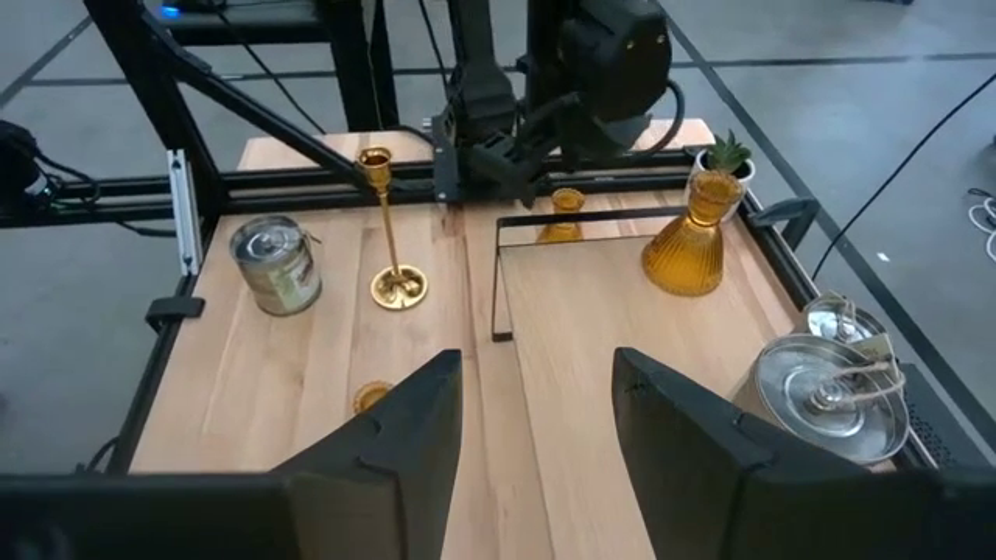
The lateral correction needed for the ribbed amber holder located at [682, 254] is to the right.
Along the tool axis, the ribbed amber holder located at [682, 254] sits beyond the tool tip by 30.4 cm.
